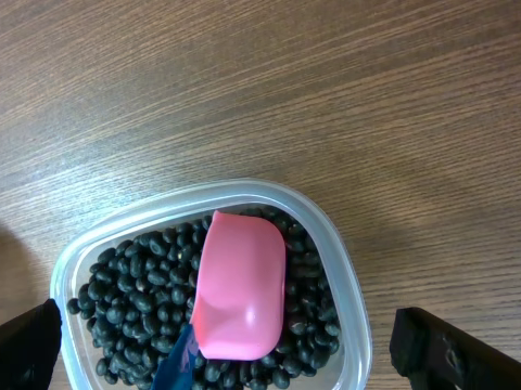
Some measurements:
To keep the part of the bowl at (174,207) in the shot while discarding one half, left or right, which half goes? right
Which border of the image, left or right, is nearer to the bowl at (174,207)? left
